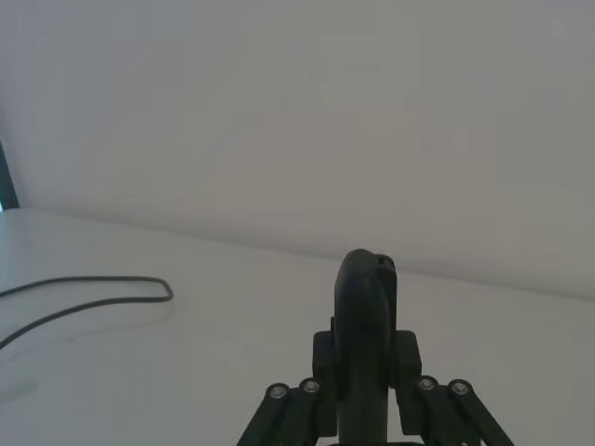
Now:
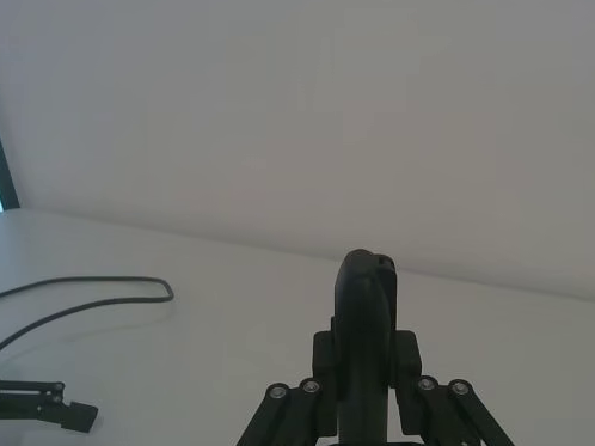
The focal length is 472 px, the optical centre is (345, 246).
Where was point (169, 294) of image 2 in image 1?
[168, 294]
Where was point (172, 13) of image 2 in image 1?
[171, 13]
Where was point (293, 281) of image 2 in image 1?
[292, 281]
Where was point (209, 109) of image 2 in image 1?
[208, 109]
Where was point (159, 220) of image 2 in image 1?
[158, 220]
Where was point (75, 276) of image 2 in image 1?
[74, 277]
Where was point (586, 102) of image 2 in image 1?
[585, 101]
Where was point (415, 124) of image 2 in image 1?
[414, 124]
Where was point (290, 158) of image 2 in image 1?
[289, 158]
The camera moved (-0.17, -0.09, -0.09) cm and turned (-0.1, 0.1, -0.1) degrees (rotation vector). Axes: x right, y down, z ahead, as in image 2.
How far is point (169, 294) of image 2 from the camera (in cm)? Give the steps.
Same point in image 1: (168, 294)
Lens distortion: small
Without the rotation = (168, 294) rotated by (0.1, -0.1, 0.1) degrees = (167, 293)
Parallax in x = 167 - 169 = -2 px, too small to triangulate
Depth ≈ 51.8 cm
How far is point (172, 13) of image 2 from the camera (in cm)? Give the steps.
Same point in image 1: (171, 13)
Lens distortion: small
Without the rotation = (171, 13) rotated by (0.1, -0.1, 0.1) degrees = (170, 12)
Parallax in x = 170 - 172 = -2 px, too small to triangulate
Depth ≈ 56.6 cm
